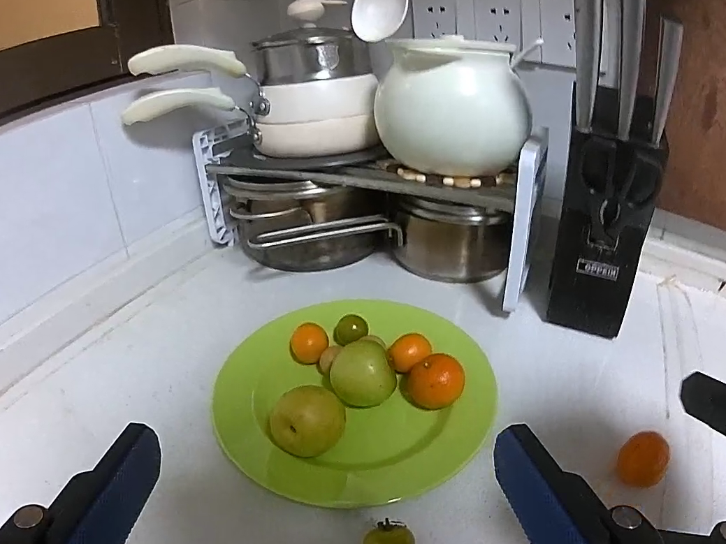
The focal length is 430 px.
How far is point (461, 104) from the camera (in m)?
0.317
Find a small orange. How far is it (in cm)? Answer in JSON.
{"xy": [434, 383], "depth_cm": 29.6}
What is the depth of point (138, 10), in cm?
43.7
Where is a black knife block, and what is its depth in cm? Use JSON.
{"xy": [594, 273], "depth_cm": 34.3}
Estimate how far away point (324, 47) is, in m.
0.404
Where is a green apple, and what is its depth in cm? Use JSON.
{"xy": [306, 418], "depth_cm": 26.6}
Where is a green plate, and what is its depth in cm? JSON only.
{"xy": [395, 450], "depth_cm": 28.4}
